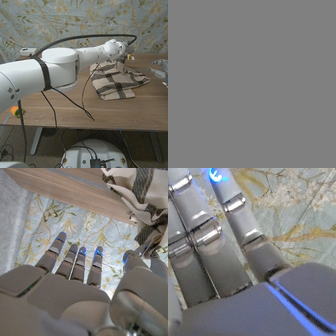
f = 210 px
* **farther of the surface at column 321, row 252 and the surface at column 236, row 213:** the surface at column 321, row 252
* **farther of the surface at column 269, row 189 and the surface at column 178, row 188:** the surface at column 269, row 189
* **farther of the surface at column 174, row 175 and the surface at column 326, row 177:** the surface at column 326, row 177
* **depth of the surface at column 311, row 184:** 381 millimeters
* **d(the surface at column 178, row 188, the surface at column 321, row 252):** 356 millimeters
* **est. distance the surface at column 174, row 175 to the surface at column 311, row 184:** 308 millimeters
